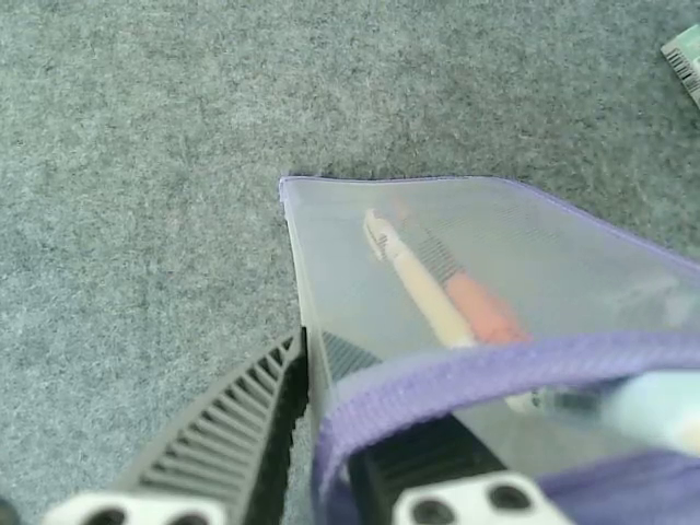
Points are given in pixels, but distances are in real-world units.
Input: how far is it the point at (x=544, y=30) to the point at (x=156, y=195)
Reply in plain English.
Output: 248 mm
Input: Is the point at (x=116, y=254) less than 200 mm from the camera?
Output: nope
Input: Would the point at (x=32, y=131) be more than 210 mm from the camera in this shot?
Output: yep
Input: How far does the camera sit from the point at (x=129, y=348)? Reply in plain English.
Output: 270 mm, roughly.
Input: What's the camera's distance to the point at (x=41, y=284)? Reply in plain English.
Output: Somewhere near 270 mm.
